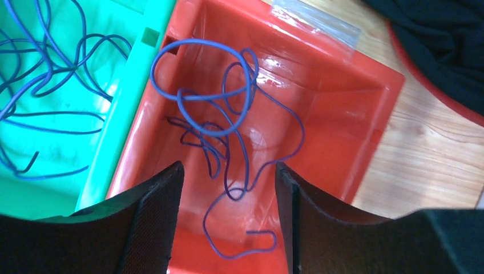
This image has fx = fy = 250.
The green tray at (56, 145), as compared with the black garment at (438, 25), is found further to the left in the image.
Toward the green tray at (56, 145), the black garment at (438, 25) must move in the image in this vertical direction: down.
